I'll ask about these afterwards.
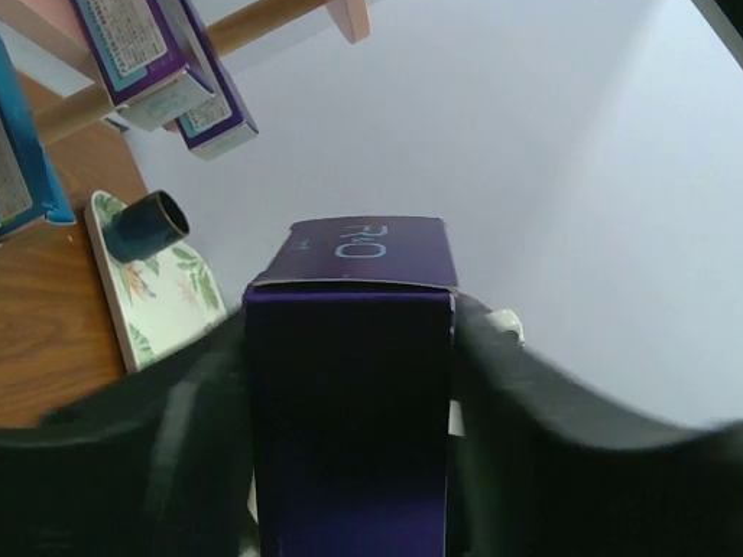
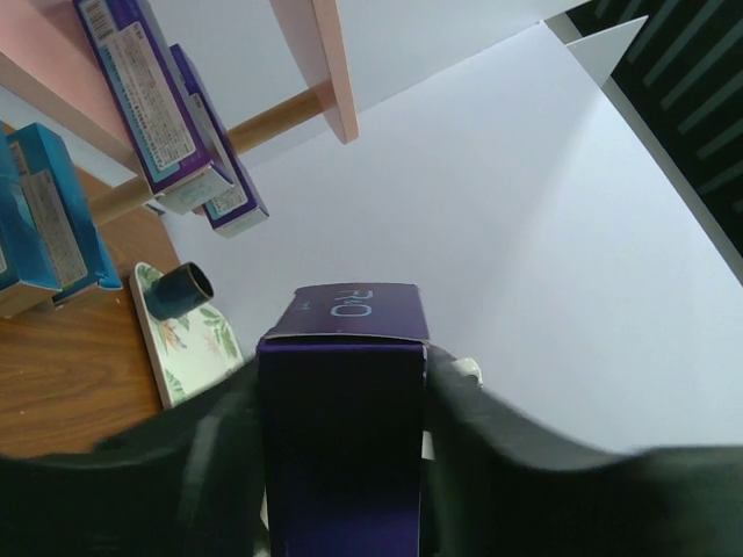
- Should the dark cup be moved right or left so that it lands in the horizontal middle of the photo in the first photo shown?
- Right
